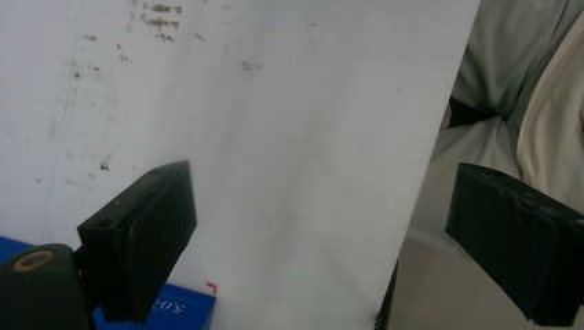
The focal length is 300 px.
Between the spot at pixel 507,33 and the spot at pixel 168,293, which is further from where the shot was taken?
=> spot at pixel 507,33
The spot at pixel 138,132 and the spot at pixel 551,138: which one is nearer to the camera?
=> spot at pixel 138,132
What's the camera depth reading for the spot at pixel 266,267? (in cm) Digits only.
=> 25.5
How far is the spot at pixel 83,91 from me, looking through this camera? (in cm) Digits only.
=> 23.9
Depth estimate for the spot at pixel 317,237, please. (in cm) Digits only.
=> 25.2
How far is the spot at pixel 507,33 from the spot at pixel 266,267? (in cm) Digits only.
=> 37.8
